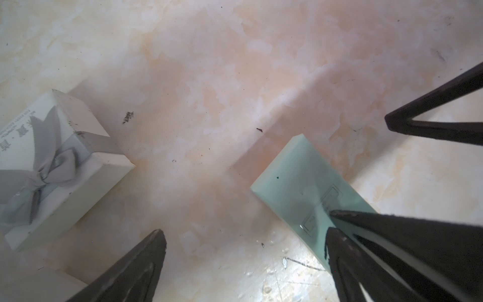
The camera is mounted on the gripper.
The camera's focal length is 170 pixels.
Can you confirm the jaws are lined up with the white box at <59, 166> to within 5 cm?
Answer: No.
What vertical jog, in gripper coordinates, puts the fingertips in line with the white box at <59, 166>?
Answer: The gripper should go 0.026 m up.
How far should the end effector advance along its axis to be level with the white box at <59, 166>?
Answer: Around 0.029 m to go.
